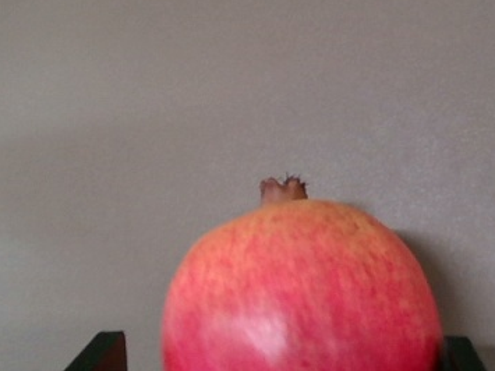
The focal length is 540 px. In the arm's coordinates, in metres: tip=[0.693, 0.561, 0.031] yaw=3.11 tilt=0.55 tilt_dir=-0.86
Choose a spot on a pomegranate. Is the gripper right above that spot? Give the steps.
Pomegranate: at (300, 336)
Where the gripper would land: (288, 347)
Offset right in the image ≈ 0.021 m
Offset up in the image ≈ 0.006 m
Image right, in the arm's axes = (cos(yaw), sin(yaw)) = (cos(3.11), sin(3.11)) = (-1.000, 0.032)
Image up, in the arm's axes = (-sin(yaw), cos(yaw)) = (-0.032, -1.000)
Move = offset right × image right + offset up × image up = 0.021 × (-1.000, 0.032) + 0.006 × (-0.032, -1.000) = (-0.021, -0.005) m
Target = tip + move = (0.693, 0.561) + (-0.021, -0.005) = (0.672, 0.556) m
Distance to move = √((-0.021)² + (-0.005)²) = 0.022 m
Lined up (within 0.02 m)? 0.022 ≥ 0.02, so no
